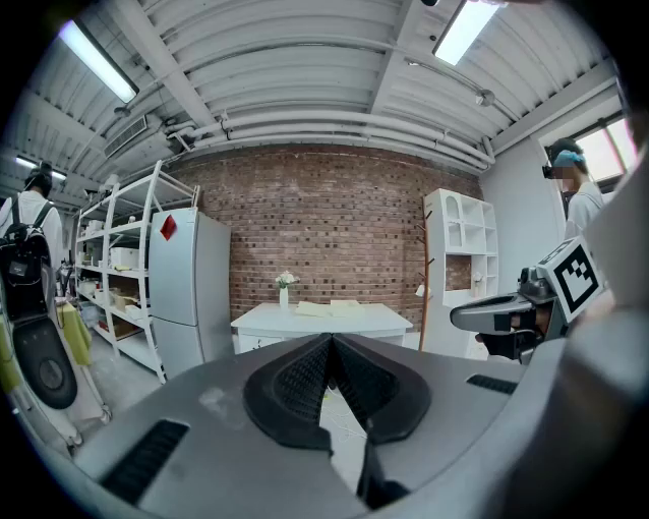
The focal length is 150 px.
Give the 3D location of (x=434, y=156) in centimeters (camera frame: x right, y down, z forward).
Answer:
(143.9, -135.4, 151.7)

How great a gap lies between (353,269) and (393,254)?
1.513 ft

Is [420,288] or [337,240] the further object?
[337,240]

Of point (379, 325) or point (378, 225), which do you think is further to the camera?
point (378, 225)

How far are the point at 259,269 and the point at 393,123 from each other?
1918 mm

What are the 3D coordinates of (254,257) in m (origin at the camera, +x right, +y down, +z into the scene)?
(-0.696, -0.015, 1.461)

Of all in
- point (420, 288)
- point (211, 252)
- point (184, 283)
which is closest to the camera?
point (184, 283)

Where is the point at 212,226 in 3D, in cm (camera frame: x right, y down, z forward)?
(-90.6, -26.5, 106.9)

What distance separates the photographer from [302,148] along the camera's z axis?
1.520 metres

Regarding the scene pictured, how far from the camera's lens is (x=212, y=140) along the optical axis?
1.199 metres

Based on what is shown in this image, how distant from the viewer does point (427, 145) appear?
1.321 m

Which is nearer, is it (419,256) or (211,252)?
(211,252)

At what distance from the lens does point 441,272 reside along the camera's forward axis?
4.228 feet

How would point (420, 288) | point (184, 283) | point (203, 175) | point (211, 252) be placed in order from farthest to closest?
point (203, 175) > point (420, 288) > point (211, 252) > point (184, 283)

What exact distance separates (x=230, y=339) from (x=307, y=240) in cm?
129.0

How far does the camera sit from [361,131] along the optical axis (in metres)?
1.305

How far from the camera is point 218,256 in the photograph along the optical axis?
119.1cm

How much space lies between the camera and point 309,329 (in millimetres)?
907

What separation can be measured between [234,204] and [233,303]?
3.447ft

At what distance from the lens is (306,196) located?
150.4cm

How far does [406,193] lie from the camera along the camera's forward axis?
5.156 feet

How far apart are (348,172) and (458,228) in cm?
132.7

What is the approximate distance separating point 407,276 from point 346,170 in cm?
134.0
